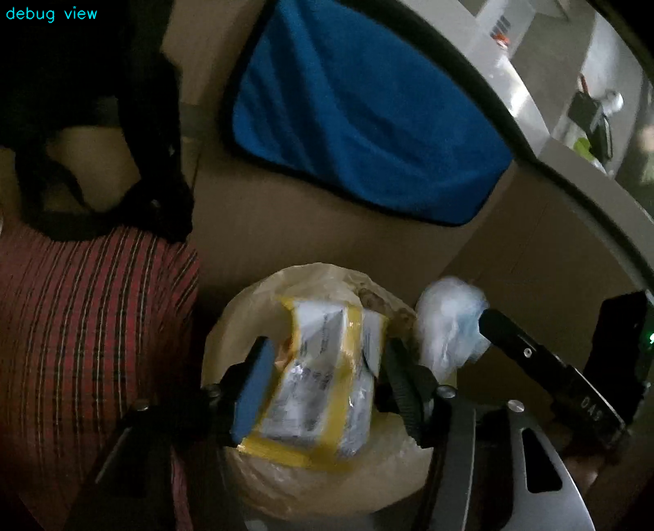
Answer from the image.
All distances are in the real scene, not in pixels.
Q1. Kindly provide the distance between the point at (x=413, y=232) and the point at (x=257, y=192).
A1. About 21.8cm

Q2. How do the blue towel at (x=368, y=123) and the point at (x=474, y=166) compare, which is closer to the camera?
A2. The blue towel at (x=368, y=123)

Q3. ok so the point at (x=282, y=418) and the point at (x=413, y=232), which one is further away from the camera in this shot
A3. The point at (x=413, y=232)

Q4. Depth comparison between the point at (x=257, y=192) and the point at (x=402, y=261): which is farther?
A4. The point at (x=402, y=261)

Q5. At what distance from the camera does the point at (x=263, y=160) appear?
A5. About 19.9cm

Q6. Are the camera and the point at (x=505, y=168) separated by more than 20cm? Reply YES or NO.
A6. YES

